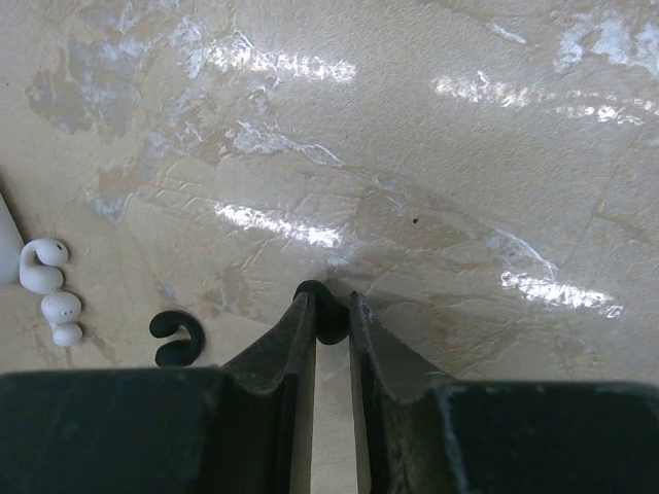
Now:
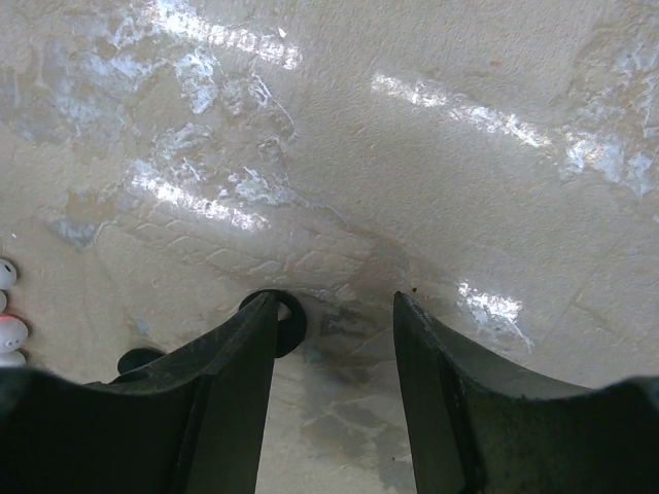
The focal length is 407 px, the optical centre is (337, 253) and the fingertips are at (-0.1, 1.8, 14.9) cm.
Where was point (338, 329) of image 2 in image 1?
[344, 273]
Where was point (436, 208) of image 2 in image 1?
[424, 129]
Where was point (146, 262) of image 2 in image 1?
[166, 228]
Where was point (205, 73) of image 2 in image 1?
[194, 38]
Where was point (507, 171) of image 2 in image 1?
[494, 76]
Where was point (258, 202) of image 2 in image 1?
[254, 153]
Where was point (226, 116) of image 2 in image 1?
[216, 75]
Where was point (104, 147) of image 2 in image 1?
[122, 125]
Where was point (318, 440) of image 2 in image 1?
[340, 396]
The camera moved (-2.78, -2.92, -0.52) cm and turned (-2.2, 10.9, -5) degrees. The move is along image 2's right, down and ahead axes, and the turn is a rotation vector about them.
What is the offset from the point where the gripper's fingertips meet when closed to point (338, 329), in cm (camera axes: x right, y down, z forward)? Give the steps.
Match in image 1: (344, 273)
Lens distortion: small
Without the rotation = (344, 273) rotated by (2.2, -10.9, 5) degrees = (265, 255)
Shift in y = 255 - 329 = -74 px
Pixels from centre = 255 - 253 = 2 px
Depth = (focal length × move down - pixels from centre × move ahead) / shift = (407 × (-2.92) - 2 × (-0.52)) / (-74) = (-1188.44 - (-1.04)) / (-74) = -1187.4 / (-74) = 16.0 cm
Right of the camera = (x - centre x) × depth / focal length = (338 - 337) × 16.0 / 407 = 0.0 cm
Down from the camera = (y - centre y) × depth / focal length = (329 - 253) × 16.0 / 407 = 3.0 cm
From the fingertips = (right, down, depth) - fingertips = (0.0, 3.0, 16.0) - (-0.1, 1.8, 14.9) = (0.1, 1.2, 1.1) cm
Would closing now pinch that exact spot? maybe
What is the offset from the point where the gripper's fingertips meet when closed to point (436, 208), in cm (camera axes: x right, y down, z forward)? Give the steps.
Match in image 1: (424, 129)
Lens distortion: small
Without the rotation = (424, 129) rotated by (2.2, -10.9, 5) degrees = (357, 120)
Shift in y = 120 - 208 = -88 px
Pixels from centre = 120 - 253 = -133 px
Depth = (focal length × move down - pixels from centre × move ahead) / shift = (407 × (-2.92) - (-133) × (-0.52)) / (-88) = (-1188.44 - 69.16) / (-88) = -1257.6 / (-88) = 14.3 cm
Right of the camera = (x - centre x) × depth / focal length = (436 - 337) × 14.3 / 407 = 3.5 cm
Down from the camera = (y - centre y) × depth / focal length = (208 - 253) × 14.3 / 407 = -1.6 cm
From the fingertips = (right, down, depth) - fingertips = (3.5, -1.6, 14.3) - (-0.1, 1.8, 14.9) = (3.6, -3.4, -0.6) cm
Would closing now pinch that exact spot? no
